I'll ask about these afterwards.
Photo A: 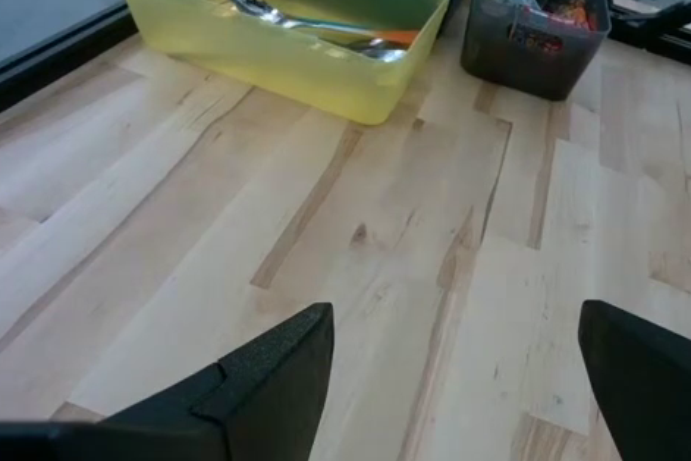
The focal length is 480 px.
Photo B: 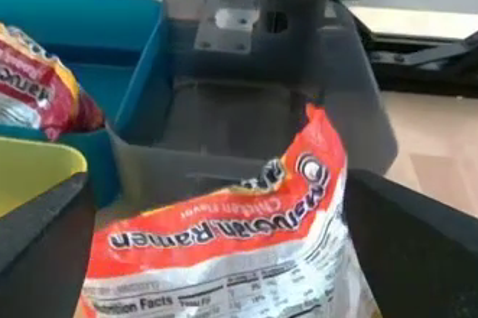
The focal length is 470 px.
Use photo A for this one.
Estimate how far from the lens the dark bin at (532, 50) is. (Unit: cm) 46.8 centimeters, roughly.
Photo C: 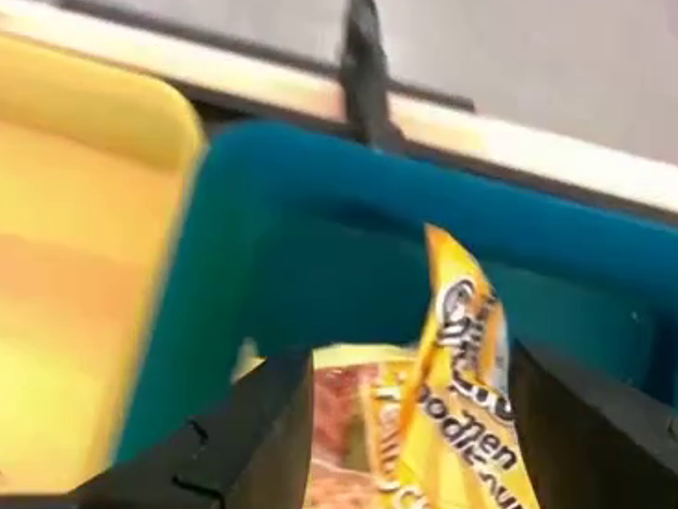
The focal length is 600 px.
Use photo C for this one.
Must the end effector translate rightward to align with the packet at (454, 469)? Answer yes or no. yes
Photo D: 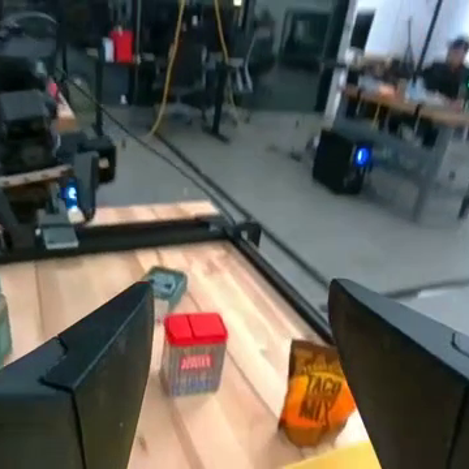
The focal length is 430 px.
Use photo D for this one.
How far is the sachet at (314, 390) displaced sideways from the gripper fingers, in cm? 9.0 centimeters right, roughly.
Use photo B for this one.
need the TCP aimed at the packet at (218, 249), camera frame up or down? It has to go down to point at the packet at (218, 249).
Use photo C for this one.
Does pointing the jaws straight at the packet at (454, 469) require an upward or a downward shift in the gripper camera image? Looks like down.
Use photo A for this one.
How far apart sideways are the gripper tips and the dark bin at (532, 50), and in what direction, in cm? Something like 10.2 centimeters right.
